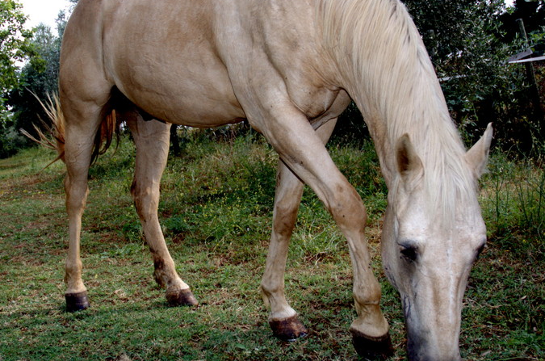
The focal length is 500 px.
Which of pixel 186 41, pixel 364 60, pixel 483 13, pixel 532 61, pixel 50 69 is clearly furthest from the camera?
pixel 50 69

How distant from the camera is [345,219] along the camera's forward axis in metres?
2.68

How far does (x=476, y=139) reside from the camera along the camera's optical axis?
712 cm

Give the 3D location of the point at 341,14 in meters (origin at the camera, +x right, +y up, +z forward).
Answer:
(0.36, 0.86, 2.61)

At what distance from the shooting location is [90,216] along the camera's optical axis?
24.5ft

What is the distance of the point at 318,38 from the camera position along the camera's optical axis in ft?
9.00

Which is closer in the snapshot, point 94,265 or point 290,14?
point 290,14

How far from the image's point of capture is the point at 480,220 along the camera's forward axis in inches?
86.4

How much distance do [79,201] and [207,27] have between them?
216cm

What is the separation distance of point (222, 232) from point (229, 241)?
228 mm

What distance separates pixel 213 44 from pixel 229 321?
1875mm

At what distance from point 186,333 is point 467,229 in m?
1.99

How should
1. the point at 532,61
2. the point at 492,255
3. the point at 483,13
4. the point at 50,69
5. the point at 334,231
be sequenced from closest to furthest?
the point at 492,255 < the point at 334,231 < the point at 483,13 < the point at 532,61 < the point at 50,69

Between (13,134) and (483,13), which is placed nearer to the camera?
(483,13)

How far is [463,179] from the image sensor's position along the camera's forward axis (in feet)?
7.17

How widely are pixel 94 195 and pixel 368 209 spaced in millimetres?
5575

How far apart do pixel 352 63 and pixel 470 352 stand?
164 centimetres

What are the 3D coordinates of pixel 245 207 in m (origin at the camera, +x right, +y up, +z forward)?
(-0.34, -0.32, 6.18)

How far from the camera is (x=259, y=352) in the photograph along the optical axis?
120 inches

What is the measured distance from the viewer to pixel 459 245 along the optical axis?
6.96 ft

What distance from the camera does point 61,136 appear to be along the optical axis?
16.7 ft

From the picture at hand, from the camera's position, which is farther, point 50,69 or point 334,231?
point 50,69

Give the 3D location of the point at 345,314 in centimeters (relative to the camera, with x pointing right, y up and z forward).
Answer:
(47, -88, 344)
